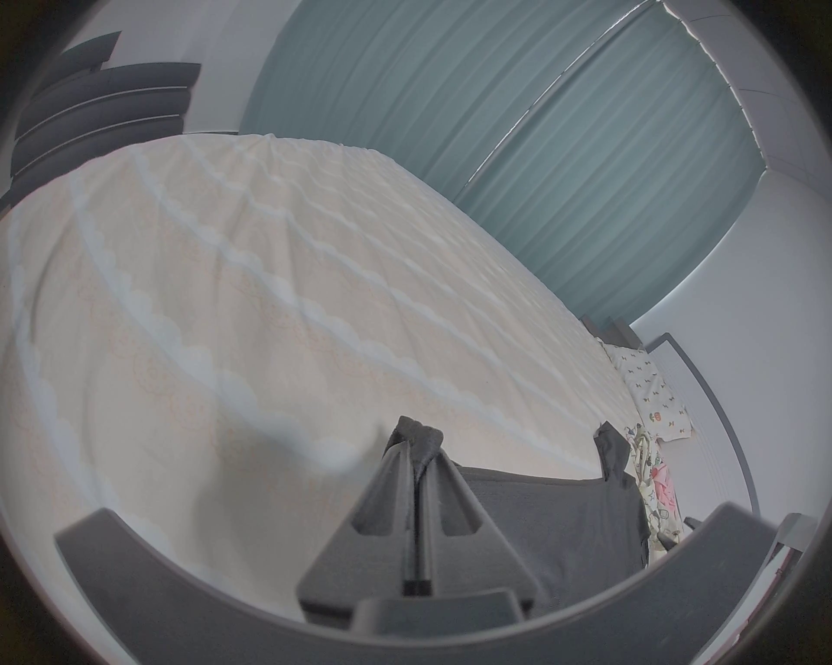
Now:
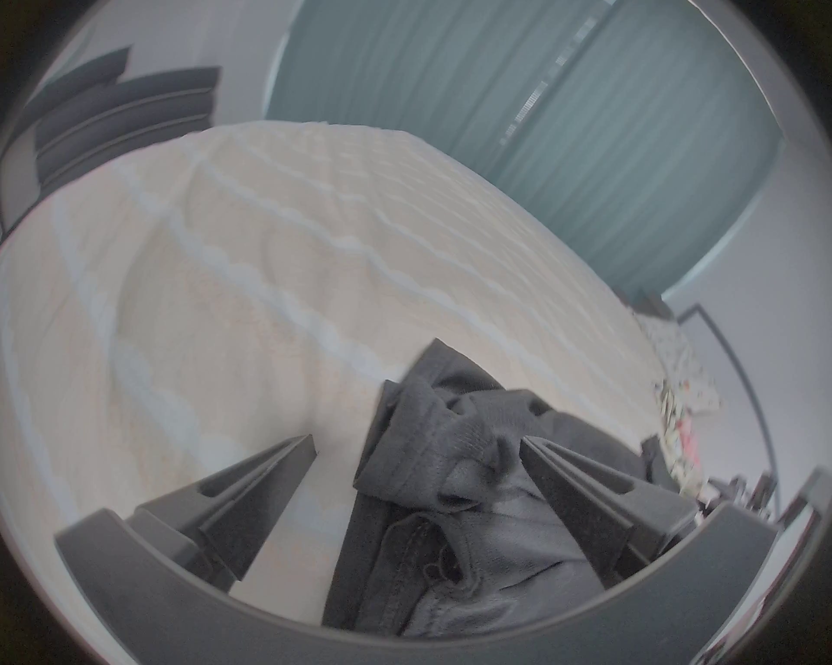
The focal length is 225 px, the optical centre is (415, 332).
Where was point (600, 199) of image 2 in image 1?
[574, 229]
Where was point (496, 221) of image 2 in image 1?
[465, 263]
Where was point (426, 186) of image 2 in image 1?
[379, 220]
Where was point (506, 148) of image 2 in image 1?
[481, 173]
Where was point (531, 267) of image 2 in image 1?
[503, 325]
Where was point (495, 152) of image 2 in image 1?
[470, 177]
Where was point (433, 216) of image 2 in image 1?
[376, 269]
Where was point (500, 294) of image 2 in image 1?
[458, 398]
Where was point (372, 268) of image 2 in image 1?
[234, 411]
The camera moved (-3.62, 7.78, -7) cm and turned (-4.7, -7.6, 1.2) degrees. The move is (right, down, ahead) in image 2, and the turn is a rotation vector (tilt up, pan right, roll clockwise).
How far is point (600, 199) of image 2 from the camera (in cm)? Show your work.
Match in image 1: (574, 229)
Lens distortion: too large to triangulate
Depth ≈ 100.5 cm
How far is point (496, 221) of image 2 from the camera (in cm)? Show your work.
Match in image 1: (465, 263)
Lens distortion: too large to triangulate
Depth ≈ 43.3 cm
